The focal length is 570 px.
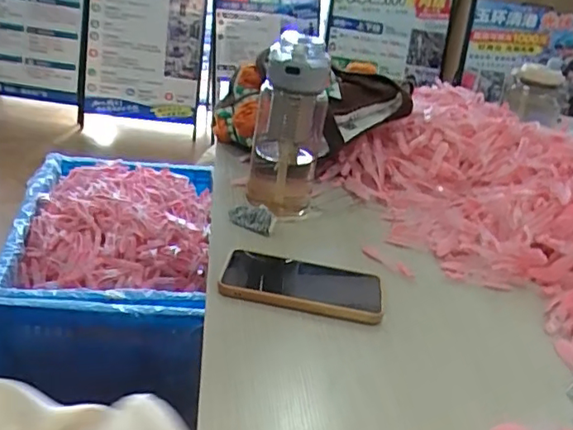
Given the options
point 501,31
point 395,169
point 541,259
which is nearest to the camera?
point 541,259

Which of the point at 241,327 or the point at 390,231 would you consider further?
the point at 390,231

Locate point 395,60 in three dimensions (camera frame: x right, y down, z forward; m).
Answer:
(0.517, -0.730, 2.677)

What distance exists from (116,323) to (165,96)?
2.011 m

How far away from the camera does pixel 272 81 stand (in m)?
0.618

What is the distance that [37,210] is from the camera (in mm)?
1282

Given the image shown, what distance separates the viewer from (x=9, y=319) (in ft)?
3.159

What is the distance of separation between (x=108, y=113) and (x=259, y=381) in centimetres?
249.3

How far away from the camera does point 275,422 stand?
481 mm

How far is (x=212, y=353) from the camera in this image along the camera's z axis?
1.688 feet

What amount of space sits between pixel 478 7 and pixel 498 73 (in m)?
0.302

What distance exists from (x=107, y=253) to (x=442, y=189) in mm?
683

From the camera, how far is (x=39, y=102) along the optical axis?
2.655m

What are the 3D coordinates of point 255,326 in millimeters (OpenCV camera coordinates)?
(-29, 103, 524)

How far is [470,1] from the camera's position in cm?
253.5

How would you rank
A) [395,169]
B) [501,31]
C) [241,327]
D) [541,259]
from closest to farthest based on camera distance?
[241,327] < [541,259] < [395,169] < [501,31]

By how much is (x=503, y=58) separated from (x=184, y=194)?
1779 mm

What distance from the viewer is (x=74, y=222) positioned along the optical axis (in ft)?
3.991

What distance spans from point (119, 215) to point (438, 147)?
0.718 metres

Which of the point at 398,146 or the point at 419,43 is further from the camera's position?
the point at 419,43

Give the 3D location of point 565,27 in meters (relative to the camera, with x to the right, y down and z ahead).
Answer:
(1.268, -0.850, 2.567)

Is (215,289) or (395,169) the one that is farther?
(395,169)

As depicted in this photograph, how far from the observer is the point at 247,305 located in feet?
1.725
